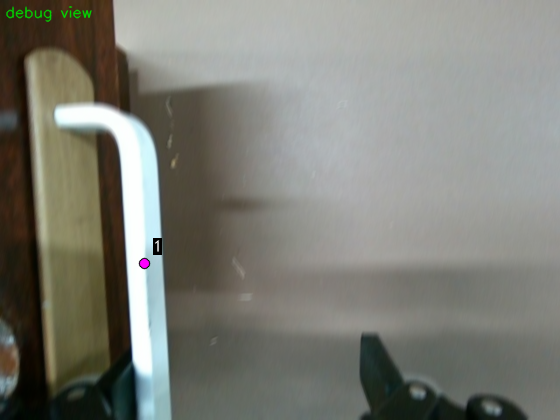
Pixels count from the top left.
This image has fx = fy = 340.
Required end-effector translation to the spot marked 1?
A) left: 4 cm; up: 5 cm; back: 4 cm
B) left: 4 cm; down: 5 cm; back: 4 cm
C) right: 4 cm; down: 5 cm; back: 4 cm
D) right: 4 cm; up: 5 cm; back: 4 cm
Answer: A
